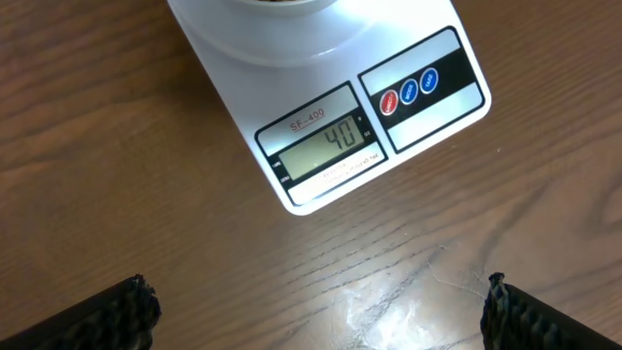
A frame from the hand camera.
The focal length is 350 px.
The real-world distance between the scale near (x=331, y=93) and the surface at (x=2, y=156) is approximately 221 mm.
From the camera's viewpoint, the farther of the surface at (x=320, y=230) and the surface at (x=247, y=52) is the surface at (x=320, y=230).
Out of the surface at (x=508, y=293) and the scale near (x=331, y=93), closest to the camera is the surface at (x=508, y=293).
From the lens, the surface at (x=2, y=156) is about 237 mm away.
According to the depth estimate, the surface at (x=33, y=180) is 238 mm from the camera.
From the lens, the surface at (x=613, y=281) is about 242 mm away.
